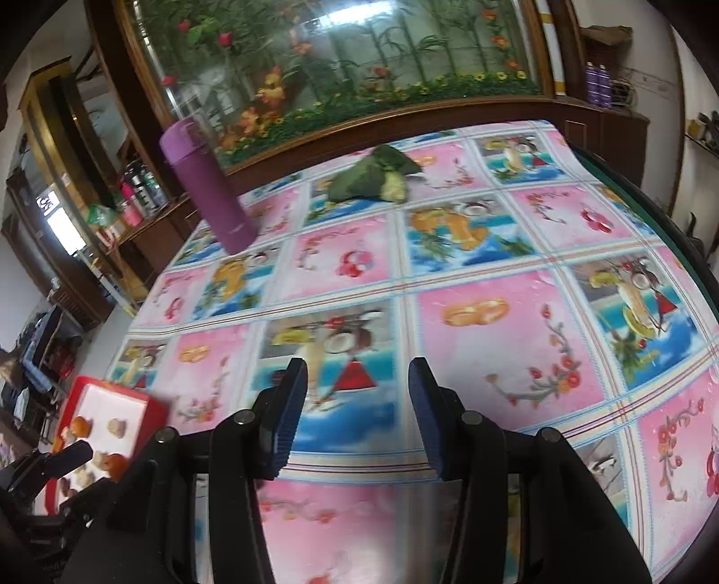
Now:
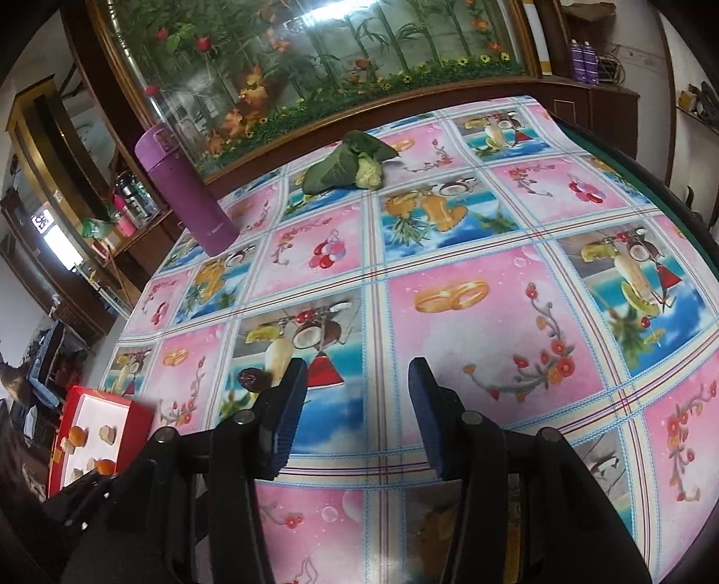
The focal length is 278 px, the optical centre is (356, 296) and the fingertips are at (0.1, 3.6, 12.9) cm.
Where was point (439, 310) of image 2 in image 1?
[465, 324]
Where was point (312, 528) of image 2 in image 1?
[345, 523]
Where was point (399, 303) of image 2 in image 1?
[428, 316]
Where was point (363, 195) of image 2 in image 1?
[388, 208]
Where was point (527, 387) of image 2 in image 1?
[540, 396]
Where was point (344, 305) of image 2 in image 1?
[375, 314]
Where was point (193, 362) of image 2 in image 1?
[215, 360]
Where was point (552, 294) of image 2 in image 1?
[563, 315]
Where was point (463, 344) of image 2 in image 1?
[486, 356]
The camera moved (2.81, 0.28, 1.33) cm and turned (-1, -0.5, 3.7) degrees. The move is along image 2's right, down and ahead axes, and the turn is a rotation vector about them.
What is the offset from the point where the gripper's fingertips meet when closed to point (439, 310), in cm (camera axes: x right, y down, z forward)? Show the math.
Same point in image 1: (465, 324)
Lens distortion: too large to triangulate
Estimated depth ~ 18.3 cm
Right of the camera ~ 5.7 cm
Down from the camera ~ 1.0 cm
From the fingertips = (right, down, depth) - fingertips = (5.7, 1.0, 18.3) - (0.1, 3.6, 12.9) = (5.6, -2.6, 5.4) cm
Is that point where the fingertips would close? no
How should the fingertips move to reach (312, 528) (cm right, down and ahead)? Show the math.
Same point in image 1: (345, 523)
Lens distortion: too large to triangulate
Estimated depth ~ 11.3 cm
Right of the camera ~ -2.4 cm
Down from the camera ~ 13.0 cm
From the fingertips = (right, down, depth) - fingertips = (-2.4, 13.0, 11.3) - (0.1, 3.6, 12.9) = (-2.5, 9.4, -1.6) cm
Is that point where the fingertips would close? no
